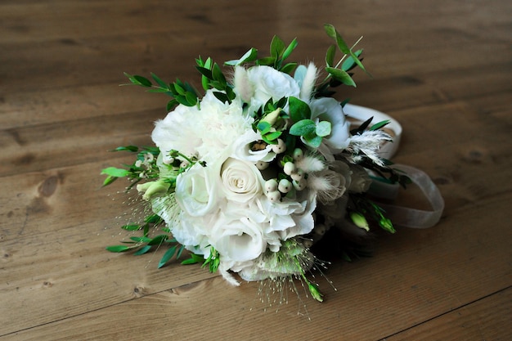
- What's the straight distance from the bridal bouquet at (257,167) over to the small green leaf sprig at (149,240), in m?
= 0.160
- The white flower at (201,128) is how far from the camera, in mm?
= 718
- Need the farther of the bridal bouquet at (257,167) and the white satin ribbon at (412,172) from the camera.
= white satin ribbon
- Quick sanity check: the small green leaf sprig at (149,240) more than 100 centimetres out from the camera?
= no
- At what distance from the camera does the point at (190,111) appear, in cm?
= 73.7
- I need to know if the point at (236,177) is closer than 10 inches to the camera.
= no
